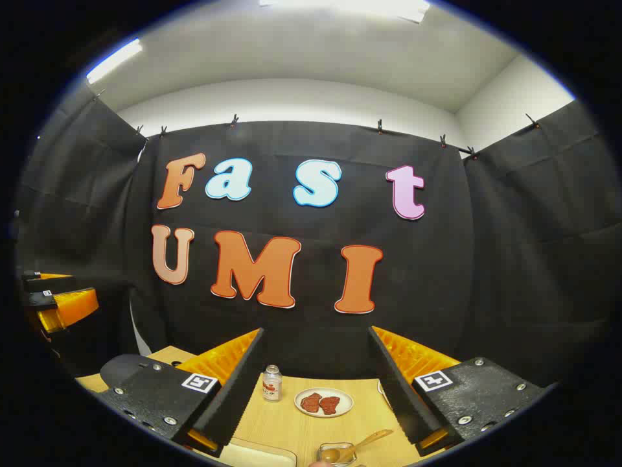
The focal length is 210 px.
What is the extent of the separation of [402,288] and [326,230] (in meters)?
0.377

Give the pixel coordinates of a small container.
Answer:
(337, 452)

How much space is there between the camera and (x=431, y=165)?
793 millimetres

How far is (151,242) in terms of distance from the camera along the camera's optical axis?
0.767 meters

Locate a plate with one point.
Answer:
[324,403]

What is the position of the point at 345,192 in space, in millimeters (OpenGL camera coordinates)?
(130, 179, -772)

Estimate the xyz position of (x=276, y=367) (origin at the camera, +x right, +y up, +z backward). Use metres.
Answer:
(-0.103, -0.438, -0.477)

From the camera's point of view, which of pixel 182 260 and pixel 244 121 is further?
pixel 244 121

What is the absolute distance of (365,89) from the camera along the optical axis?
130.8cm

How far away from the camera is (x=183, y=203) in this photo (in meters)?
0.793

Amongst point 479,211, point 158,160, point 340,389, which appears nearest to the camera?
point 340,389

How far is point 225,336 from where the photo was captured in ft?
2.315

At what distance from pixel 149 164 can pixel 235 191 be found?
57.8 centimetres

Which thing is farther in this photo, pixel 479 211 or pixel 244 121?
pixel 244 121

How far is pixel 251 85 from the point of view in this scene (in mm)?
1200

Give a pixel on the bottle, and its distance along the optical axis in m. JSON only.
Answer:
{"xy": [271, 383], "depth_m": 0.444}

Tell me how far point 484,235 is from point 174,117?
6.901 ft

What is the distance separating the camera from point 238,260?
2.450ft

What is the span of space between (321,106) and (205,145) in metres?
0.918

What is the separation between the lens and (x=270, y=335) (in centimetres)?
69.8
